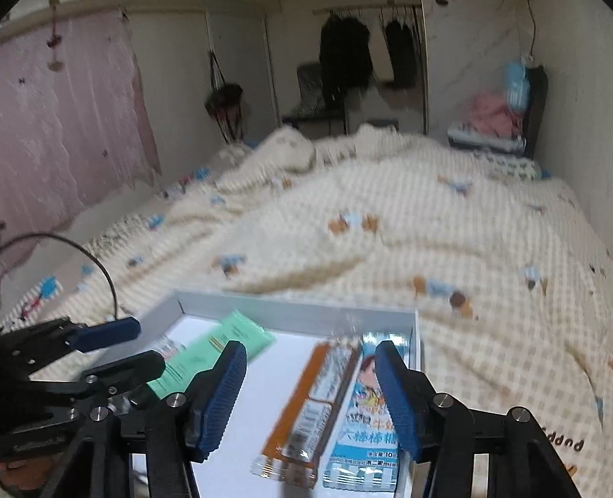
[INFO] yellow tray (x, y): Not in the image.
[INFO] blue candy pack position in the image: x=366, y=420
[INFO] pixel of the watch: No watch in view.
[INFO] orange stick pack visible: YES.
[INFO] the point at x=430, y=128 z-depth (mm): 1721
